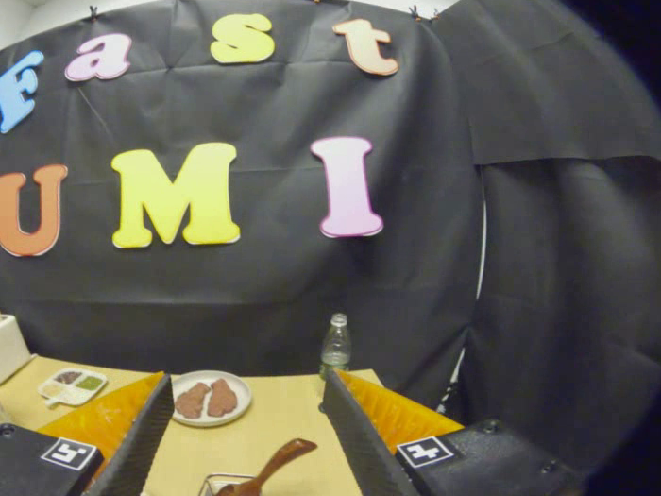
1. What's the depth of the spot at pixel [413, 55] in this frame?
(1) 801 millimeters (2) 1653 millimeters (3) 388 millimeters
(1)
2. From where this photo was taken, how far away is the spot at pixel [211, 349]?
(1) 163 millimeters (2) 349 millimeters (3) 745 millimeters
(3)
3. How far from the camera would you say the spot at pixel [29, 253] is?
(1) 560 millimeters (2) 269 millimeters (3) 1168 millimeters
(1)
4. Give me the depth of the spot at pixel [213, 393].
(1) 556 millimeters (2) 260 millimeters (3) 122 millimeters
(1)
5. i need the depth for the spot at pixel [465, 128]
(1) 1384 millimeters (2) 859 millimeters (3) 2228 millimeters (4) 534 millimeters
(2)
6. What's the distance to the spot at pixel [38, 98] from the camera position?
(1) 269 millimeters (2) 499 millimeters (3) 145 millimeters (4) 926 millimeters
(2)
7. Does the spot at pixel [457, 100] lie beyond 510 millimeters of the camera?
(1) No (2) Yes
(2)
